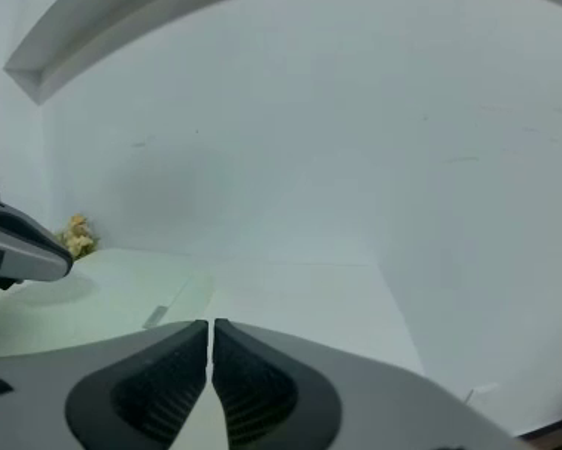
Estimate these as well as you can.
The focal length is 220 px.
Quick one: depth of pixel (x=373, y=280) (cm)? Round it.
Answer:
39 centimeters
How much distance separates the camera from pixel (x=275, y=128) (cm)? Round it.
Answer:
41 centimeters
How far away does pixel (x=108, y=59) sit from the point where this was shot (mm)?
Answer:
406 millimeters
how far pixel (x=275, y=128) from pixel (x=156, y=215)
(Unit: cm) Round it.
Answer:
36 centimeters
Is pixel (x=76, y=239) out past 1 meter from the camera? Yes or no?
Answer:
no
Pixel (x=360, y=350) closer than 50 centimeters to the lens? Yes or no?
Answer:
yes
